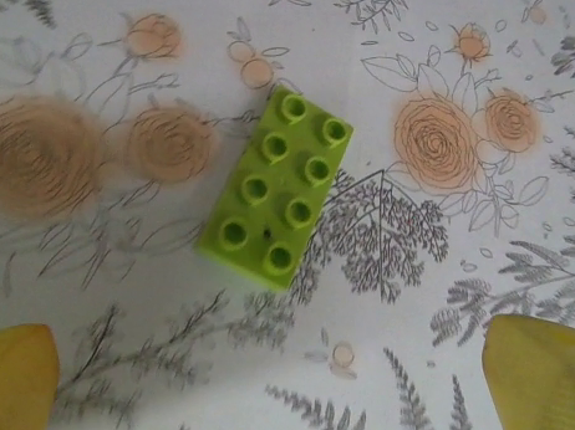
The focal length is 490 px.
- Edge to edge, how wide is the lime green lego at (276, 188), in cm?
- About 3.1 cm.
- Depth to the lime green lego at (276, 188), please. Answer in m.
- 0.157 m.
